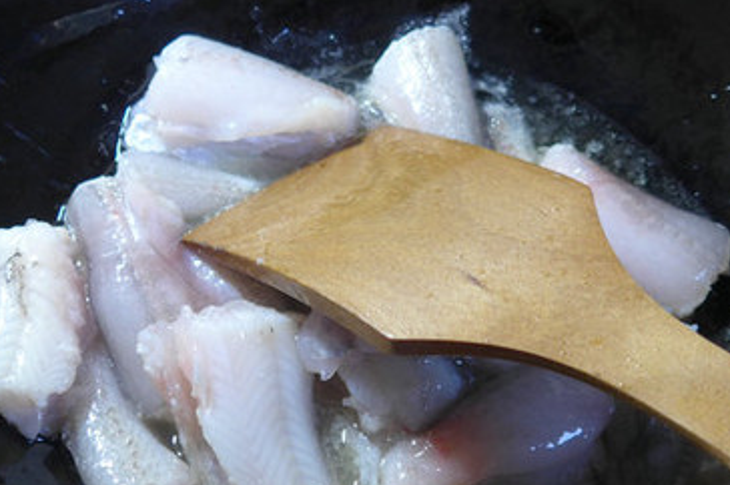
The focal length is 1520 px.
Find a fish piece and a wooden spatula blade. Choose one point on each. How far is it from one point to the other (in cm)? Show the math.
Fish piece: pixel (137, 271), depth ≈ 33.0 cm
Wooden spatula blade: pixel (420, 241), depth ≈ 30.9 cm
Gap across the image ≈ 6.1 cm
Depth gap = 33.0 - 30.9 = 2.1 cm
Distance = √(gap across the image² + depth gap²) = √(6.1² + 2.1²) = 6.5 cm
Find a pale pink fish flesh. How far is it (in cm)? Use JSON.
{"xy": [27, 325], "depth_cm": 31.8}
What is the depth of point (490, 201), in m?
0.318
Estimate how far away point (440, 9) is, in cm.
39.1
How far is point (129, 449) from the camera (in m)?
0.314
